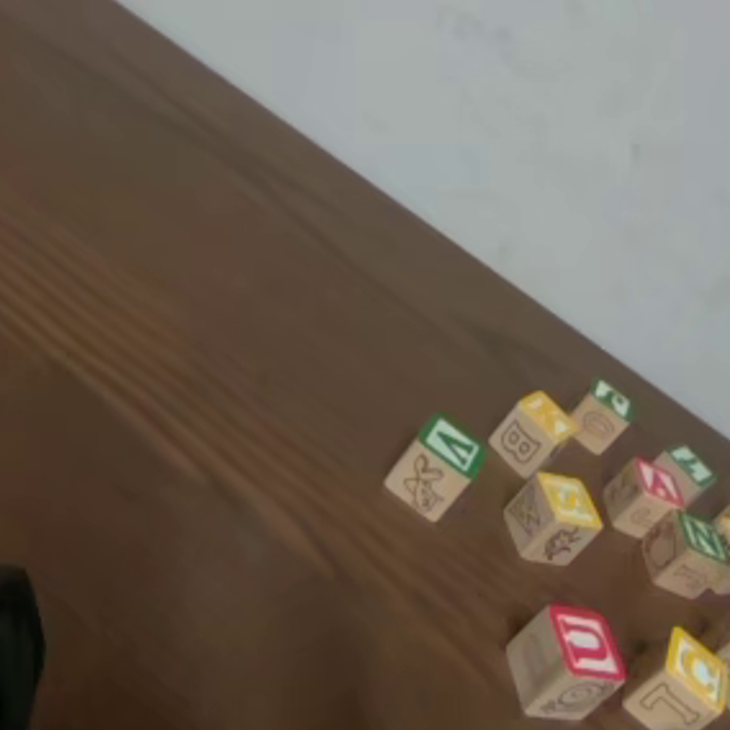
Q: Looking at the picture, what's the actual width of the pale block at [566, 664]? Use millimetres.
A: I'd put it at 42 mm.
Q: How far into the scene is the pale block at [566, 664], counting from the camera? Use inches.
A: That's 12.1 in.
